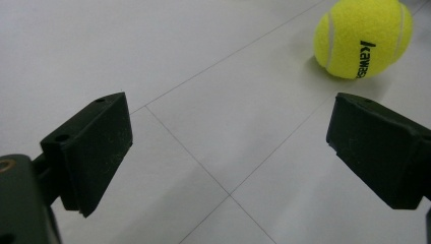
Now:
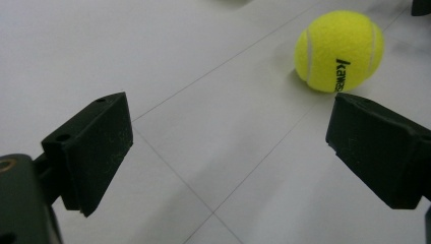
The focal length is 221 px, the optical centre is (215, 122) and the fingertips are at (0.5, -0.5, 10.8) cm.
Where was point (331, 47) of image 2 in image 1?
[355, 28]
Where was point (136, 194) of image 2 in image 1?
[151, 174]
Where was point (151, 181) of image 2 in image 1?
[167, 162]
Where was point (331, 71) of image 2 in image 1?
[354, 54]
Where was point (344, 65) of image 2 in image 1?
[368, 47]
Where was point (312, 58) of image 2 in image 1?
[334, 41]
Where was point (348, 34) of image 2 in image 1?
[374, 13]
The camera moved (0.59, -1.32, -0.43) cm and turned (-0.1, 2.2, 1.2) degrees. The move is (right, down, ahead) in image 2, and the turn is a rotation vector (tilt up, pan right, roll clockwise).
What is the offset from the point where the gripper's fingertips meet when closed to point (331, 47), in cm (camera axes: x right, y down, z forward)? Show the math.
Match in image 1: (355, 28)
Lens distortion: small
Corrected for the turn = (355, 28) rotated by (0.1, -2.2, -1.2) degrees = (342, 27)
Disparity in y = 27 − 47 = -20 px
Pixels from centre = 27 − 122 = -95 px
Depth = (focal length × move down − pixels from centre × move ahead) ÷ disparity = (221 × (-1.32) − (-95) × (-0.43)) ÷ (-20) = (-291.72 − 40.85) ÷ (-20) = -332.57 ÷ (-20) = 16.6 cm
Right of the camera = (x − centre x) × depth ÷ focal length = (331 − 215) × 16.6 ÷ 221 = 8.7 cm
Down from the camera = (y − centre y) × depth ÷ focal length = (47 − 122) × 16.6 ÷ 221 = -5.6 cm
Offset = (right, down, depth) − fingertips = (8.7, -5.6, 16.6) − (0.5, -0.5, 10.8) = (8.2, -5.1, 5.8) cm
Between the fingers? no
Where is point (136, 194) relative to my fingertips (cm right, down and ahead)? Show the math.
Match in image 1: (151, 174)
Lens distortion: small
Corrected for the turn = (151, 174) rotated by (0.1, -2.2, -1.2) degrees = (143, 176)
Disparity in y = 176 − 194 = -18 px
Pixels from centre = 176 − 122 = 54 px
Depth = (focal length × move down − pixels from centre × move ahead) ÷ disparity = (221 × (-1.32) − 54 × (-0.43)) ÷ (-18) = (-291.72 − (-23.22)) ÷ (-18) = -268.5 ÷ (-18) = 14.9 cm
Right of the camera = (x − centre x) × depth ÷ focal length = (136 − 215) × 14.9 ÷ 221 = -5.3 cm
Down from the camera = (y − centre y) × depth ÷ focal length = (194 − 122) × 14.9 ÷ 221 = 4.9 cm
Offset = (right, down, depth) − fingertips = (-5.3, 4.9, 14.9) − (0.5, -0.5, 10.8) = (-5.8, 5.4, 4.1) cm
Between the fingers? no
